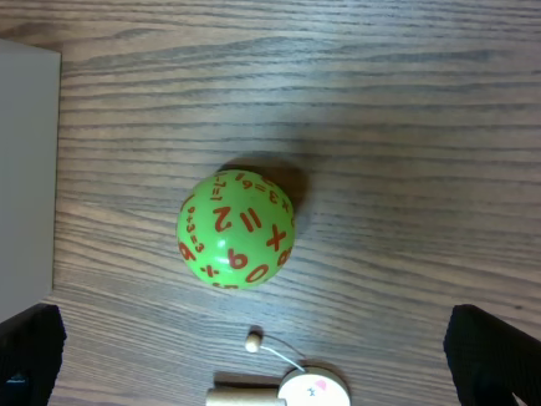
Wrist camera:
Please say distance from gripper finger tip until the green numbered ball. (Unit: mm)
105mm.
